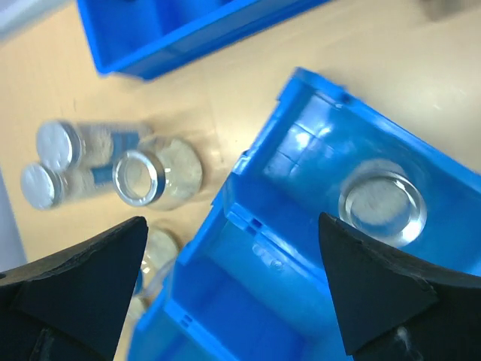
Prompt: need width of the jar near (68, 146)
Response: 56 mm.

Prompt: The jar near (68, 146) or the blue three-part bin near (244, 296), which one's closer?
Response: The jar.

Prompt: need distance the jar near (68, 146) to the blue three-part bin near (244, 296)
Response: 291 mm.

